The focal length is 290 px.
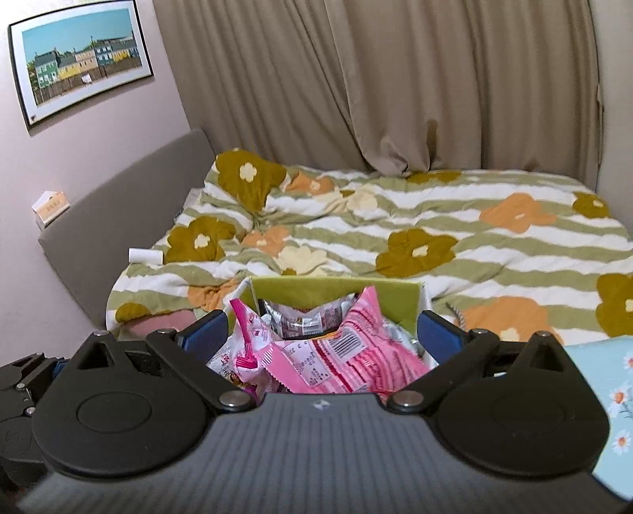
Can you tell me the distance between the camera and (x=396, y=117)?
1.160 m

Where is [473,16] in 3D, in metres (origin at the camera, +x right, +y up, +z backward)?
(0.639, 0.956, -0.821)

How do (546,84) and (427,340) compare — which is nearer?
(427,340)

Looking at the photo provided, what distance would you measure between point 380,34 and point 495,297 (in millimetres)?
1054

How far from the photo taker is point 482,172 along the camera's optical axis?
1.122 meters

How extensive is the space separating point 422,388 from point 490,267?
0.756m

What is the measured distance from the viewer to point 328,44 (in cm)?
104.1

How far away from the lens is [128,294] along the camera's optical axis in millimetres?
767

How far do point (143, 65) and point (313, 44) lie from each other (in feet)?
2.815

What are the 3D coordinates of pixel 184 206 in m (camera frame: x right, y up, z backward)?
(-0.644, 0.187, -1.289)

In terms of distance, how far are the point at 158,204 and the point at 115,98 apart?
0.567 metres

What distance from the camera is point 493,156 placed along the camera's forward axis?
1173 mm

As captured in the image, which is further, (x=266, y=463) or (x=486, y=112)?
(x=486, y=112)

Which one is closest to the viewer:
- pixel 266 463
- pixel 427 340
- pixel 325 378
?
pixel 266 463

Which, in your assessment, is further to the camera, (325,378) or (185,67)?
(185,67)

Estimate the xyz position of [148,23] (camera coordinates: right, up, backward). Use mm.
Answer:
(-917, 1181, -1019)

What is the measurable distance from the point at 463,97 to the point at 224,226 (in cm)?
111.4

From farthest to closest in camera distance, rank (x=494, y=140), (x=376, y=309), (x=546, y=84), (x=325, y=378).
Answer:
(x=494, y=140)
(x=546, y=84)
(x=376, y=309)
(x=325, y=378)

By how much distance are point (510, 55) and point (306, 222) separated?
44.51 inches

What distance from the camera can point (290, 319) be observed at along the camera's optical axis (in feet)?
1.141

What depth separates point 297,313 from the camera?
1.174 feet

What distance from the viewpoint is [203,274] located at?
0.840m

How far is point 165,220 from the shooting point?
3.902ft
